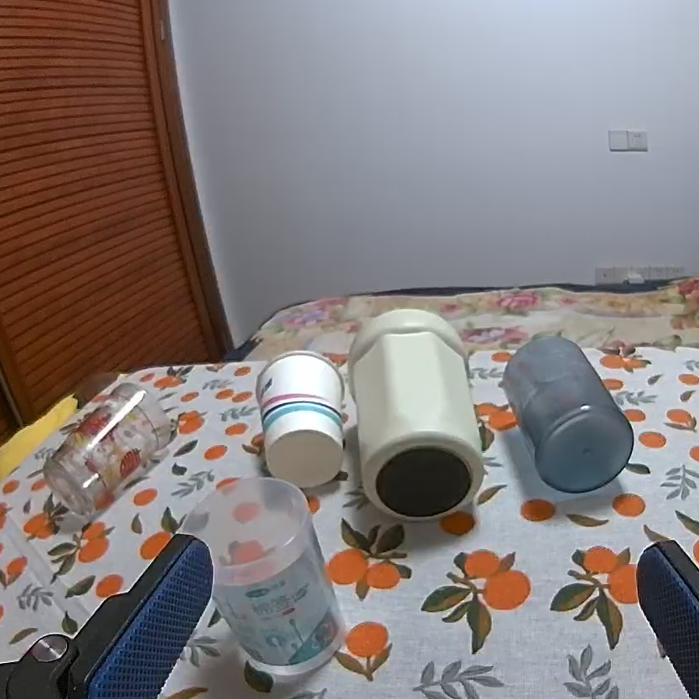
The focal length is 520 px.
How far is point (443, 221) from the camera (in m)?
2.163
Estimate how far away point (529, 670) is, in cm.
20.4
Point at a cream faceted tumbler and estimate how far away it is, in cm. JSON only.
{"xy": [421, 466], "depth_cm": 27.7}
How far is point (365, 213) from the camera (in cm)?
218.1
